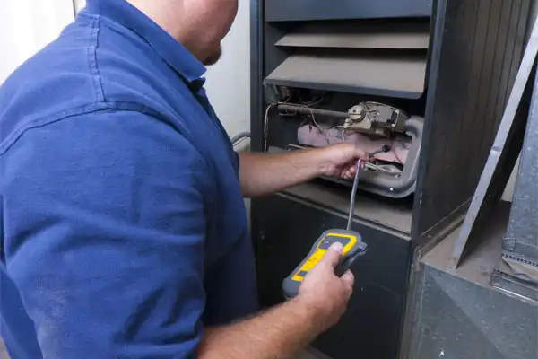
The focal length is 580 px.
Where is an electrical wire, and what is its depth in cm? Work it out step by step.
Location: (266, 126)
Endpoints: (264, 151), (270, 103)
Size in the image = sqrt((270 - 264)**2 + (151 - 103)**2) = 48 px
True size ~ 13.7 cm
Depth = focal length * true size / size in the image = 580 * 13.7 / 48 = 165.5 cm
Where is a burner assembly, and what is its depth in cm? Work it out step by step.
Location: (361, 135)
Endpoints: (270, 104), (417, 163)
Size in the image = sqrt((417 - 270)**2 + (163 - 104)**2) = 158 px
True size ~ 40.6 cm
Depth = focal length * true size / size in the image = 580 * 40.6 / 158 = 149.0 cm
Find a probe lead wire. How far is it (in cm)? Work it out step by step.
Location: (353, 196)
Endpoints: (348, 230), (360, 158)
Size in the image = sqrt((360 - 348)**2 + (230 - 158)**2) = 73 px
True size ~ 17.8 cm
Depth = focal length * true size / size in the image = 580 * 17.8 / 73 = 141.4 cm
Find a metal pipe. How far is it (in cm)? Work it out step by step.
Location: (311, 111)
Endpoints: (278, 106), (349, 116)
Size in the image = sqrt((349 - 278)**2 + (116 - 106)**2) = 72 px
True size ~ 19.9 cm
Depth = focal length * true size / size in the image = 580 * 19.9 / 72 = 160.3 cm
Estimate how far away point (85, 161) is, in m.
0.861
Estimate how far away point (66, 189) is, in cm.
85.7
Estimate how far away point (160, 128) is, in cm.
90.7
